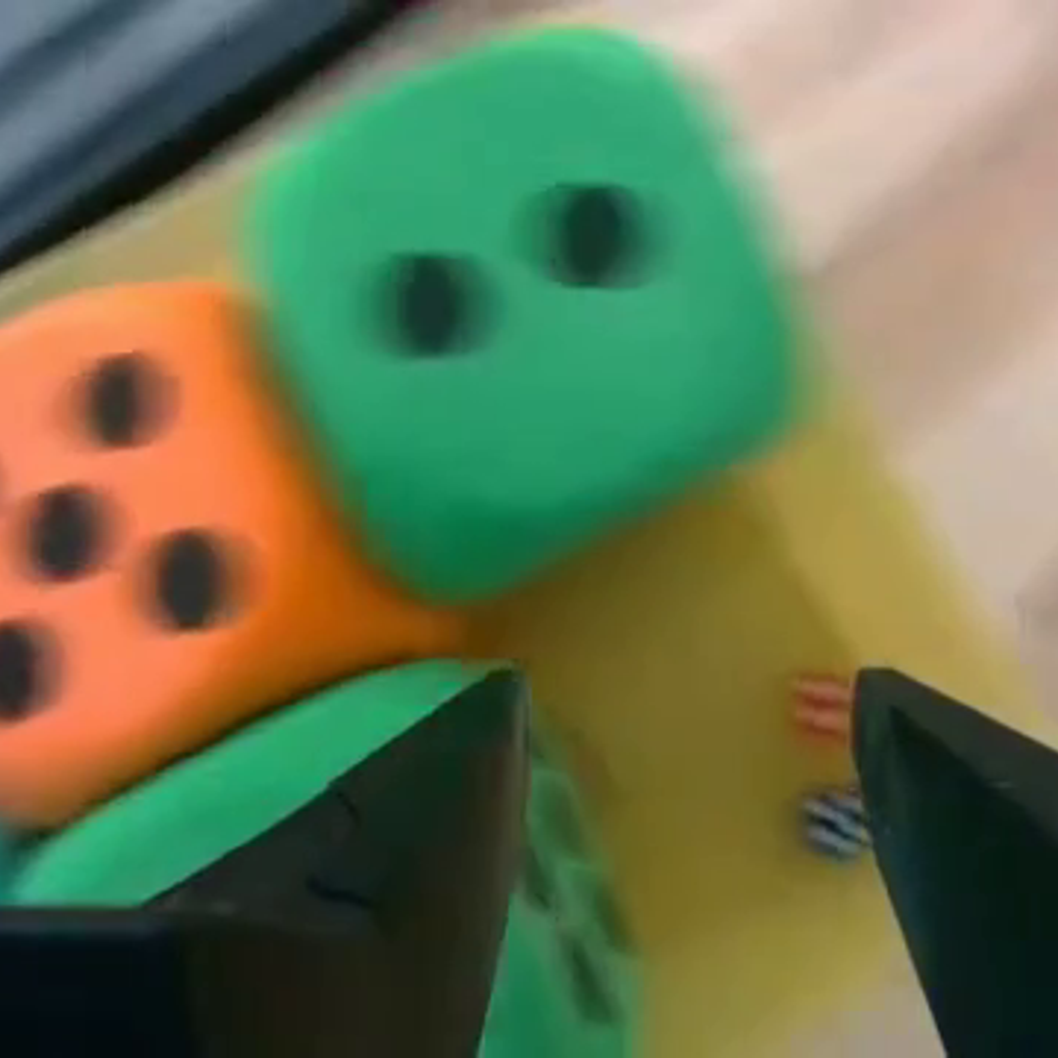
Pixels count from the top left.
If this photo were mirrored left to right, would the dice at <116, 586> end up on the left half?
no

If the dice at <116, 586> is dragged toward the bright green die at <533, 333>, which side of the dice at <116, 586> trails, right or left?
left

